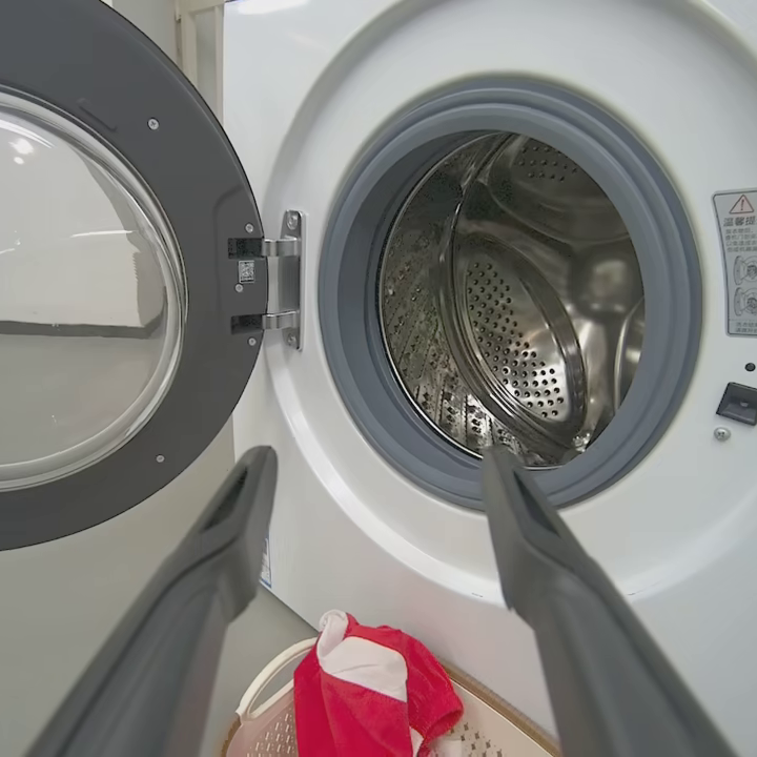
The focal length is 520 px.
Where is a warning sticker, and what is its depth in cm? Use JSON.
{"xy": [743, 208], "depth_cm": 28.5}
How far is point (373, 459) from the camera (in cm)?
55.4
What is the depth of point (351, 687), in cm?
46.2
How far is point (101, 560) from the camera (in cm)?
82.8
